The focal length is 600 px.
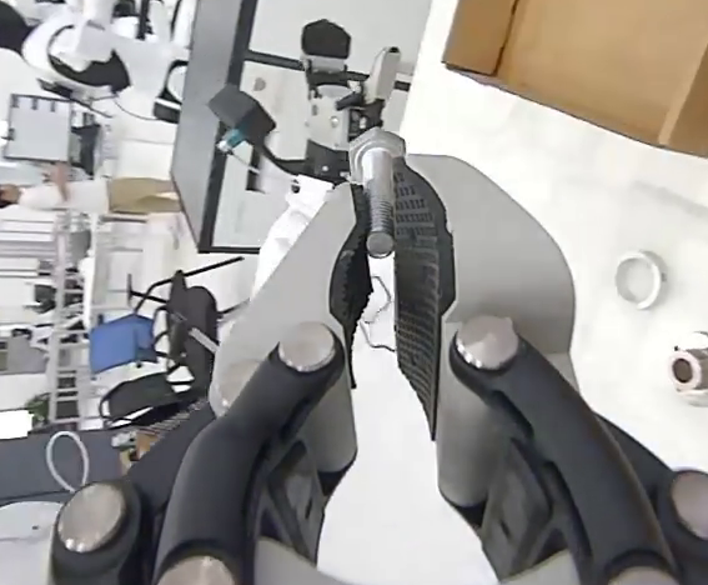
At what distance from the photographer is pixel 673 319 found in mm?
464

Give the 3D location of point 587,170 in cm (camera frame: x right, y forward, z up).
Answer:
(21.3, 54.3, 11.2)

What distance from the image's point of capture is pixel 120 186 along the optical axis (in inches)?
149.05

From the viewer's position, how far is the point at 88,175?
3835mm

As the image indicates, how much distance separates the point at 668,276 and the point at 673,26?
0.209 m

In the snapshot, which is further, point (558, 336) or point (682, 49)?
point (682, 49)

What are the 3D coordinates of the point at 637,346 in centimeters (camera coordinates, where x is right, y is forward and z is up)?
(23.4, 49.8, -4.9)

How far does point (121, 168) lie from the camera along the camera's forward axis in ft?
12.949

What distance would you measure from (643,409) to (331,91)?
0.407 meters

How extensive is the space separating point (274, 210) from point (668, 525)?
0.986 meters

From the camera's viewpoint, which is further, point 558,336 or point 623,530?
point 558,336

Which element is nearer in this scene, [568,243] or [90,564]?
[90,564]

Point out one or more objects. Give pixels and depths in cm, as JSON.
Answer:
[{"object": "metal bolt", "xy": [375, 174], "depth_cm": 12.7}]

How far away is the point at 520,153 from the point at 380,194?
0.546 metres

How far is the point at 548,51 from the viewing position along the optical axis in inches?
22.80

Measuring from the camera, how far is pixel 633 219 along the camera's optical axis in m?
0.495

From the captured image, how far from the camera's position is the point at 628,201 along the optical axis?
1.638 feet

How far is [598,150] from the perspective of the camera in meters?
0.528
